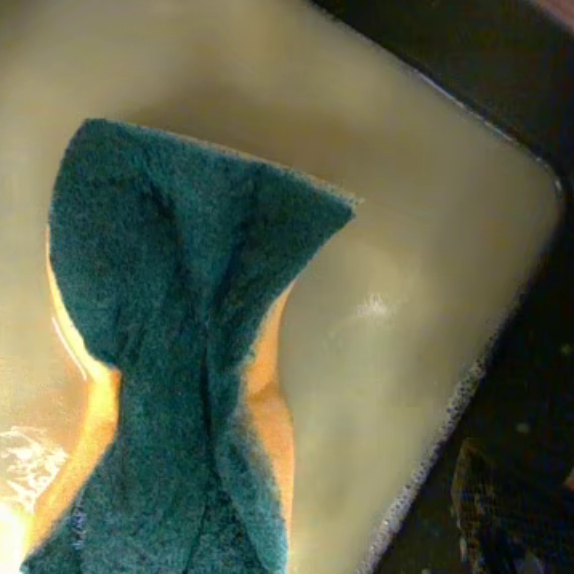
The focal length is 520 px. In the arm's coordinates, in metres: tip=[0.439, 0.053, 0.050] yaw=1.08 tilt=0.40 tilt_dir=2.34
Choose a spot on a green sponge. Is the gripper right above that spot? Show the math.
Green sponge: at (189, 226)
Spot straight below the gripper: (199, 424)
Offset right in the picture ≈ -0.003 m
Offset up in the picture ≈ 0.045 m
Picture right, in the arm's axes = (cos(yaw), sin(yaw)) = (cos(1.08), sin(1.08)) = (0.471, 0.882)
Picture up, in the arm's axes = (-sin(yaw), cos(yaw)) = (-0.882, 0.471)
Move = offset right · picture right + offset up · picture up = -0.003 · (0.471, 0.882) + 0.045 · (-0.882, 0.471) = (-0.041, 0.019) m
Goal = tip + move = (0.439, 0.053) + (-0.041, 0.019) = (0.398, 0.072) m
Distance to move = √((-0.041)² + 0.019²) = 0.045 m
Lined up (within 0.02 m)? 0.045 ≥ 0.02, so no
